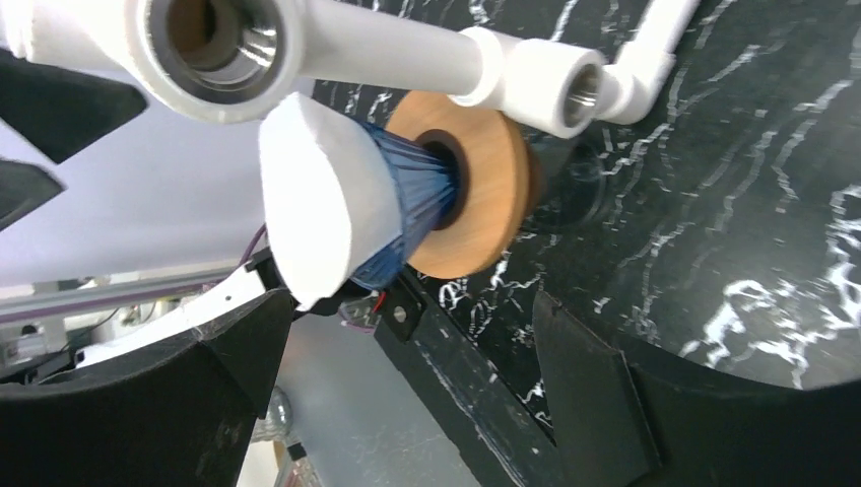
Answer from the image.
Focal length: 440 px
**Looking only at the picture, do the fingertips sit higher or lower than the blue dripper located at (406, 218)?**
lower

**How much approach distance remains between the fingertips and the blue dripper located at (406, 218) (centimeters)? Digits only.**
6.1

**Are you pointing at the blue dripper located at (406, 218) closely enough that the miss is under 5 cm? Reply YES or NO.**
YES

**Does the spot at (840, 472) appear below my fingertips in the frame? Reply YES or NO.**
YES

